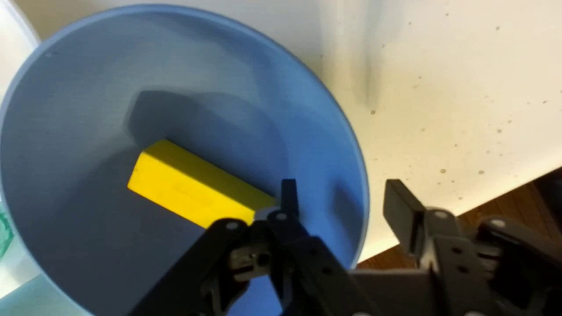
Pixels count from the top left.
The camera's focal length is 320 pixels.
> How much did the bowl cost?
The photo can't show that.
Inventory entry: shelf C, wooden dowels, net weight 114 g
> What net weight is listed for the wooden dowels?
114 g
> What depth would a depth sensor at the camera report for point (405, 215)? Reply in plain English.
Its depth is about 14.0 centimetres.
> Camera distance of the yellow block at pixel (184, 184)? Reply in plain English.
Roughly 19.5 centimetres from the viewpoint.
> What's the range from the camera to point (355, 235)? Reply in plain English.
Roughly 15.2 centimetres from the viewpoint.
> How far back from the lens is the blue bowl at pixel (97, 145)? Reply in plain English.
19.0 centimetres.
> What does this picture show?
A black gripper is over a blue bowl with a yellow block in it, on a speckled white surface.
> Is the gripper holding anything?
Its fingers are open and it doesn't seem to be holding anything, though one finger overlaps the block in view, so I can't tell if they touch.
